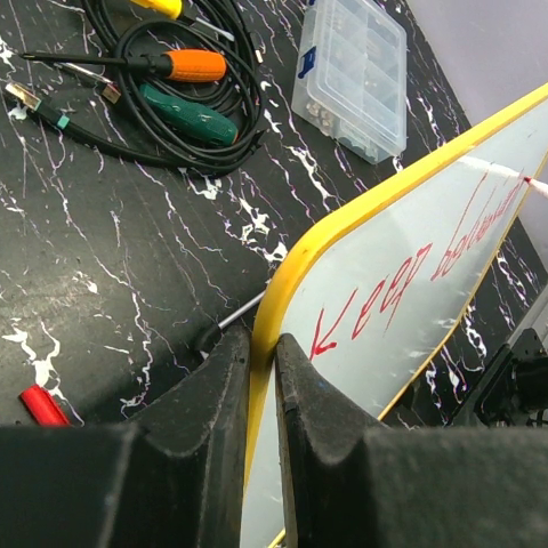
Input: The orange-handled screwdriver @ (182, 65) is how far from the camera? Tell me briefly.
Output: Roughly 0.406 m from the viewpoint.
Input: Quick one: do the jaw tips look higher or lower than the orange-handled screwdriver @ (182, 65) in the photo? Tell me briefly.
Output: The jaw tips are lower in the photo.
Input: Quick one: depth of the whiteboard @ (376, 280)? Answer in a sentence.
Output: I'd estimate 0.191 m.
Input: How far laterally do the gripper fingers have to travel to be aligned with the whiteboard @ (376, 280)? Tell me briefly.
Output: About 0.044 m right.
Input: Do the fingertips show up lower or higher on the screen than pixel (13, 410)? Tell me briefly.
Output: The fingertips are higher in the photo.
